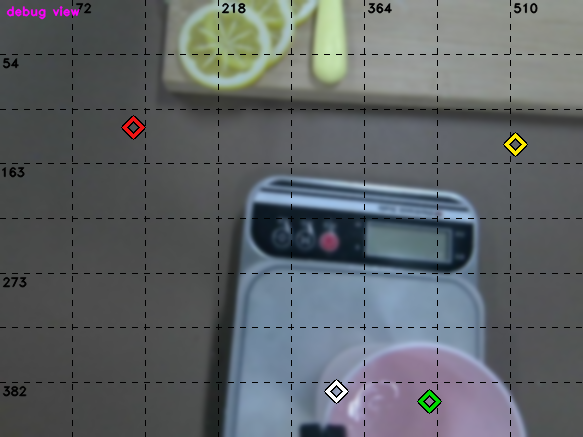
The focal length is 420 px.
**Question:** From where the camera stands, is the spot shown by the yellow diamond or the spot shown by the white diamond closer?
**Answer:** the spot shown by the white diamond

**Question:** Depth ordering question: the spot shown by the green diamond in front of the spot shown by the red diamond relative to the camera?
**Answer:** yes

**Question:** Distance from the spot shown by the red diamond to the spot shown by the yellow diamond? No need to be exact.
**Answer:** 11 inches

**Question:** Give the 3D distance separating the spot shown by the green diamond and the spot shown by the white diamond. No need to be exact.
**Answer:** 3 inches

